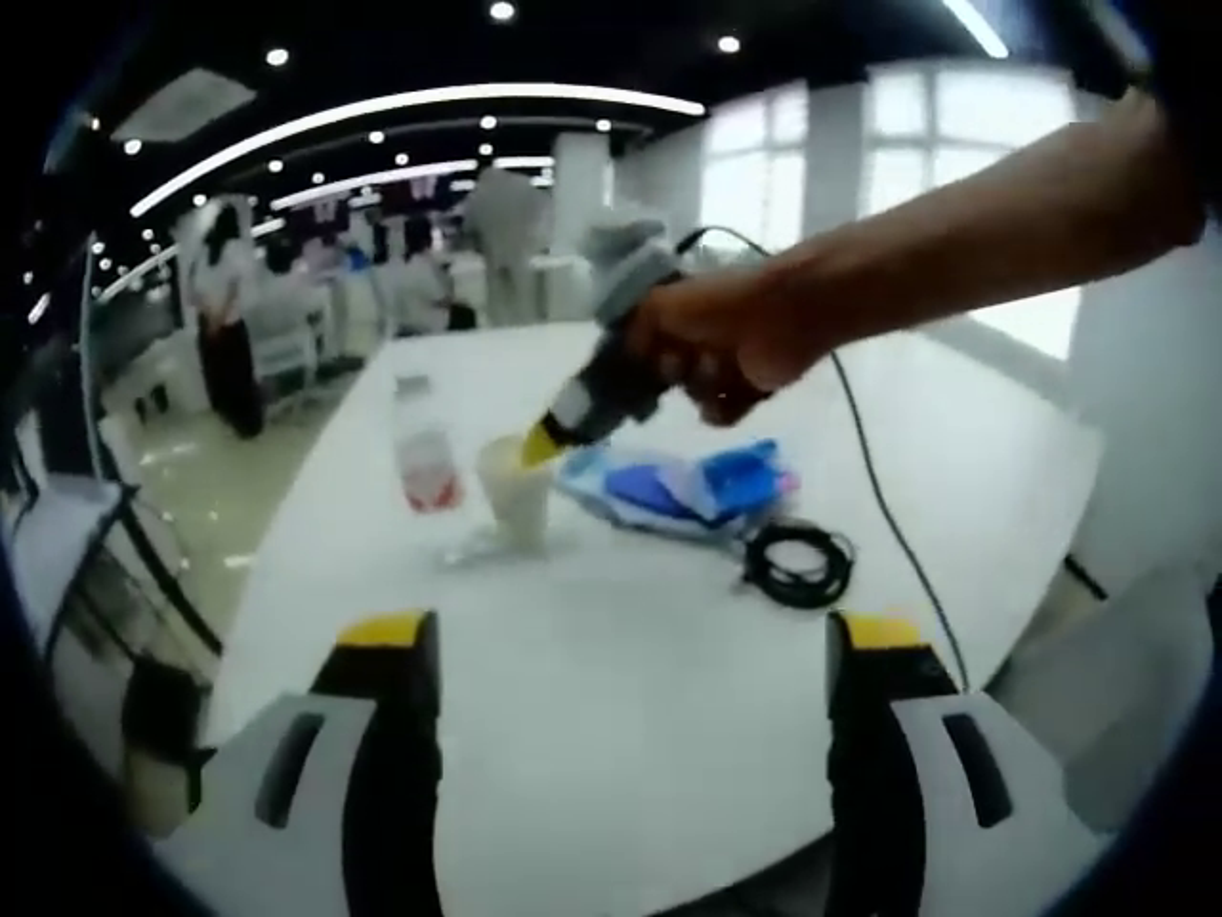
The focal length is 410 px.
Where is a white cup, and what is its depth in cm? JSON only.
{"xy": [516, 488], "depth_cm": 32.7}
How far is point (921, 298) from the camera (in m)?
0.14
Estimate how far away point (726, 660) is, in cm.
26.3
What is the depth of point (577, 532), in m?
0.38
